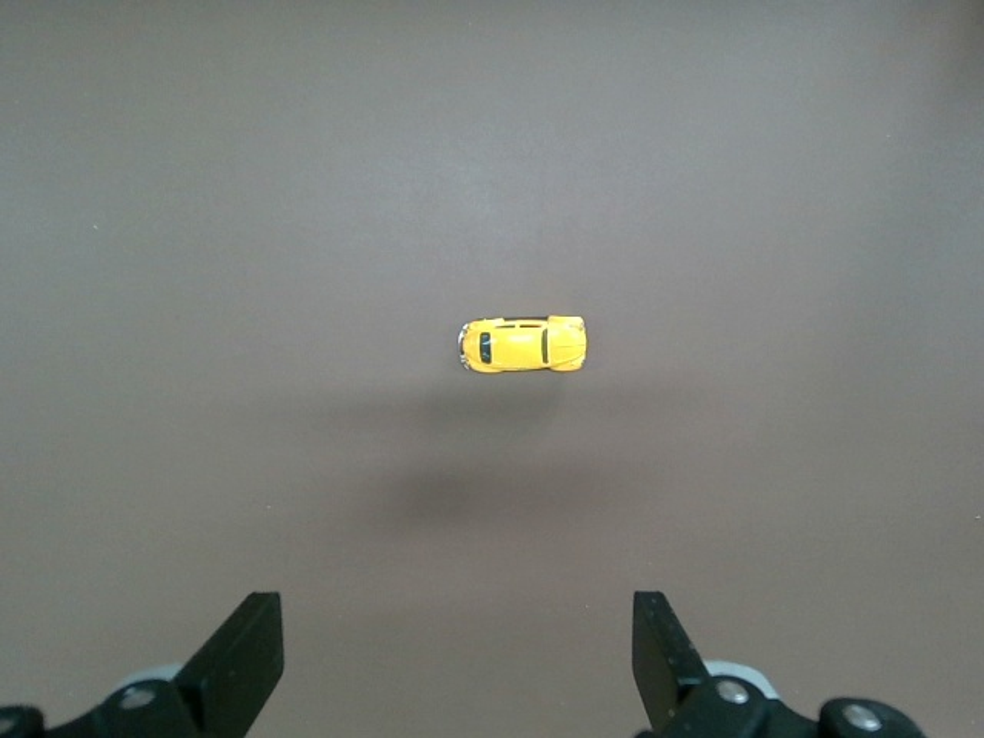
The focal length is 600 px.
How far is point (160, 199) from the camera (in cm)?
49.9
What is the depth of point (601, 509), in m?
0.55
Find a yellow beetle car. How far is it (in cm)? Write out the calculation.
Location: (494, 345)
Endpoints: (458, 345), (586, 343)
Apparent size = √((586 − 458)² + (345 − 343)²) = 128 px
True size ≈ 10.8 cm
Depth = focal length × true size / apparent size = 600 × 10.8 / 128 = 50.6 cm
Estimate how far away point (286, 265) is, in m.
0.51
